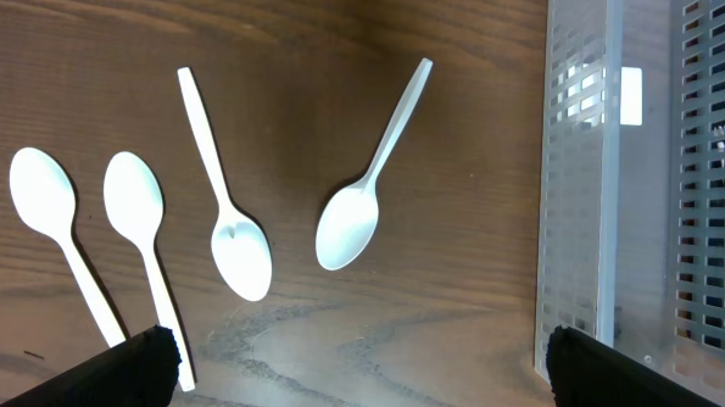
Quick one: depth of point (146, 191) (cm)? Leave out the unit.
27.1
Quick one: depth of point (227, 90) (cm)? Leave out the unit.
28.1
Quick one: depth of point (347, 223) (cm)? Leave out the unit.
28.0
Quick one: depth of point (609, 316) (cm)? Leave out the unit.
21.1
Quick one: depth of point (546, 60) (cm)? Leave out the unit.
30.5
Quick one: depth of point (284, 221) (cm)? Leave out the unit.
28.0
